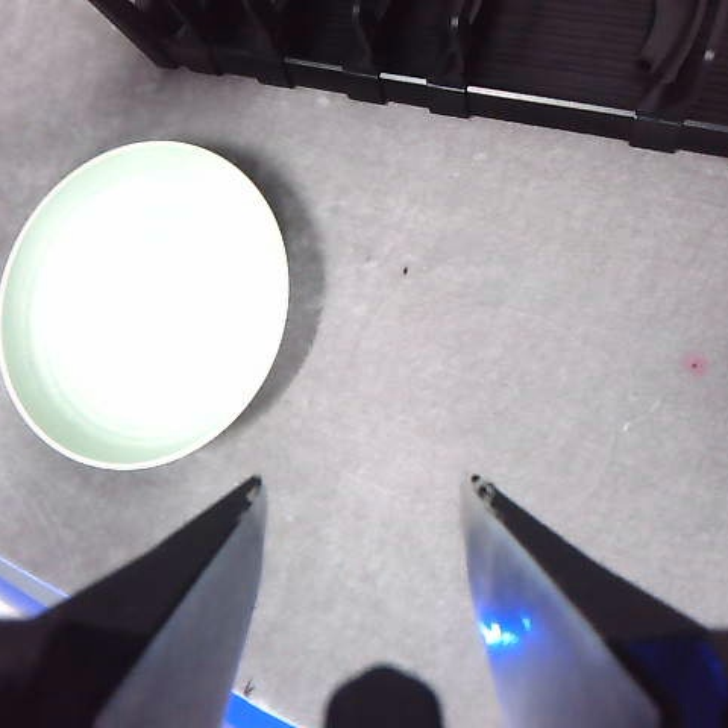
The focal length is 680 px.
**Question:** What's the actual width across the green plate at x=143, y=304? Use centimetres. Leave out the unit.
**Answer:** 20.0

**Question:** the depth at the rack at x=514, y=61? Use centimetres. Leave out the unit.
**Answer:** 38.3

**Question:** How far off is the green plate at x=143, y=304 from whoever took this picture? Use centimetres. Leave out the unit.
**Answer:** 43.9

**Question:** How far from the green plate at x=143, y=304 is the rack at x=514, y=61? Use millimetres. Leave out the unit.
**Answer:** 267

